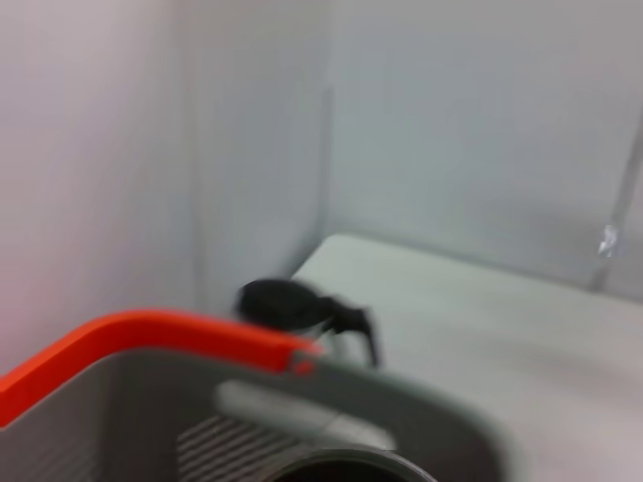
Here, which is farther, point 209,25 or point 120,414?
point 209,25

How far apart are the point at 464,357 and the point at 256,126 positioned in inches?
13.38

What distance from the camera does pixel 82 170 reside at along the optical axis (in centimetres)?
40.9

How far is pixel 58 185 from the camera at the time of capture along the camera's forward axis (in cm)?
39.2

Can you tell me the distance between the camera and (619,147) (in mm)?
709

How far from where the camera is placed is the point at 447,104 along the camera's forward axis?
2.472 feet

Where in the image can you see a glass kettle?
(302, 306)

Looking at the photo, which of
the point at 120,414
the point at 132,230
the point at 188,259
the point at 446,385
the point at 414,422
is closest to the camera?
the point at 414,422

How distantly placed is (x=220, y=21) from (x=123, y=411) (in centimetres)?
32.7

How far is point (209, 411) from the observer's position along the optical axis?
1.305ft

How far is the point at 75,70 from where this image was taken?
1.261 feet

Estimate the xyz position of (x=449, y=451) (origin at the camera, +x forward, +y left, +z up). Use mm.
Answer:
(330, -72, -111)

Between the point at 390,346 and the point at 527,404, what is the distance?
153mm

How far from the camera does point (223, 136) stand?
1.872ft

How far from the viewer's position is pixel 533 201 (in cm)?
77.3

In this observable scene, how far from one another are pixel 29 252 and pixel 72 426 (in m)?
0.110

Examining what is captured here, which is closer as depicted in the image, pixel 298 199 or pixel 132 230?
pixel 132 230

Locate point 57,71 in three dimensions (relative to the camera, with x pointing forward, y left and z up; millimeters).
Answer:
(372, 155, 104)
